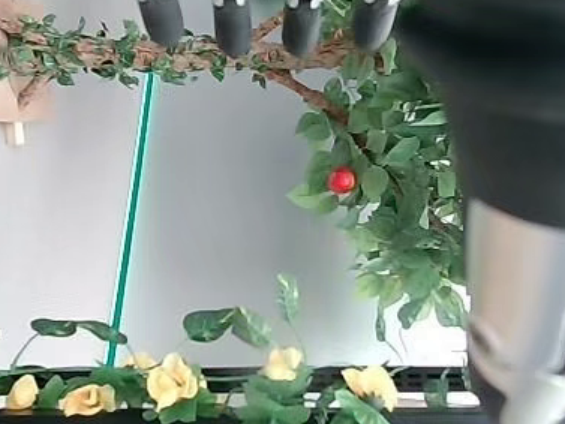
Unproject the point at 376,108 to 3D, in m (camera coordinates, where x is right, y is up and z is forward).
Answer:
(0.133, 0.146, 0.658)

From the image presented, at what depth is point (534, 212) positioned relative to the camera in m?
0.060

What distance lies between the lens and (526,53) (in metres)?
0.052

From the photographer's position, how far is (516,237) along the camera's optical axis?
0.064 meters

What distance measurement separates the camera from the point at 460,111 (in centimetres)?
6.1

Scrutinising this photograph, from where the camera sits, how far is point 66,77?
81.5 cm

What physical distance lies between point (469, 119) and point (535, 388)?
0.162 feet

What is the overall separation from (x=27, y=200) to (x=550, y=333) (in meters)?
0.924

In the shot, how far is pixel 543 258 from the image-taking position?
0.062m

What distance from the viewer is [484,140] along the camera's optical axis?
6.0 cm

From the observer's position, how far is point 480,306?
0.245 ft

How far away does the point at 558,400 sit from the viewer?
8.2 cm

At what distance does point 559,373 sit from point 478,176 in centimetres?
4.0

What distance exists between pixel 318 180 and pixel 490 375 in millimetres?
623

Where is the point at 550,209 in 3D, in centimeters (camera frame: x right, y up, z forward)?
(3.3, 0.0, 5.9)

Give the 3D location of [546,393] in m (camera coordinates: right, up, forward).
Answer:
(0.044, -0.030, 0.080)

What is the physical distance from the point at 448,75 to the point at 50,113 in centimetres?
99.7
